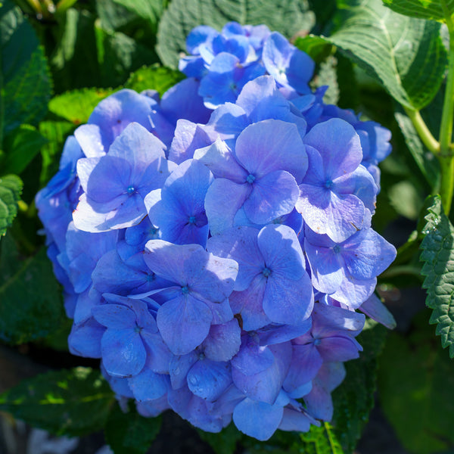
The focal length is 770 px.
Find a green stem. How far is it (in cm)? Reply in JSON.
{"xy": [423, 130], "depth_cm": 35.4}
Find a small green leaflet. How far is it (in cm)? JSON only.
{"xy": [78, 104], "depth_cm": 36.3}
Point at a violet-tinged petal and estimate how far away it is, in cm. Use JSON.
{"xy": [272, 149], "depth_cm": 27.9}
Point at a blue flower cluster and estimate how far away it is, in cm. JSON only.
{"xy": [221, 237], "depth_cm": 27.0}
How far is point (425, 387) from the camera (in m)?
0.48
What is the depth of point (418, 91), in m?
0.36
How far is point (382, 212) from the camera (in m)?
0.44
